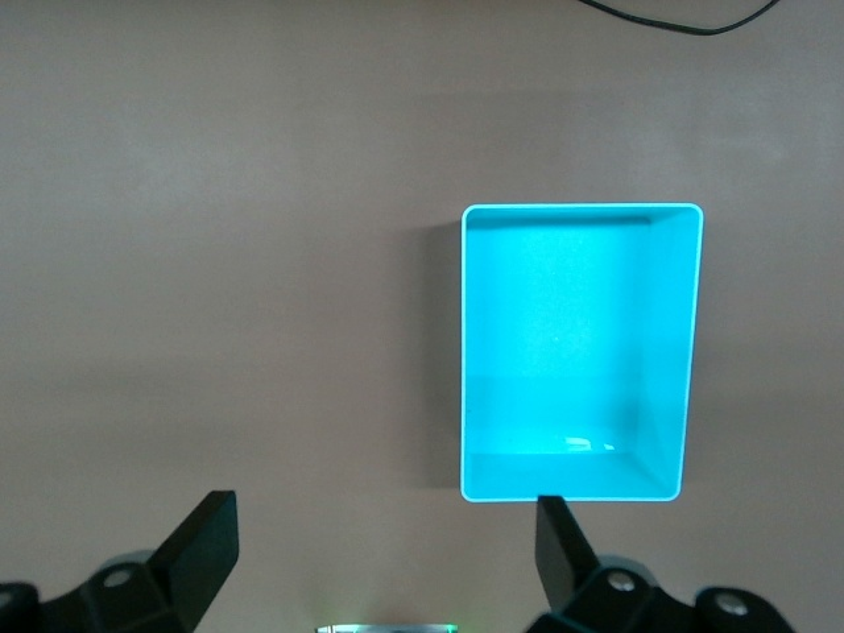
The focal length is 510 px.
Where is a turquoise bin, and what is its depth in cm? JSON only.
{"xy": [574, 352], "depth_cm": 61.2}
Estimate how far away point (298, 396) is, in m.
0.625
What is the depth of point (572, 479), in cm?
57.1
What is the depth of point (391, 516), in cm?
64.9
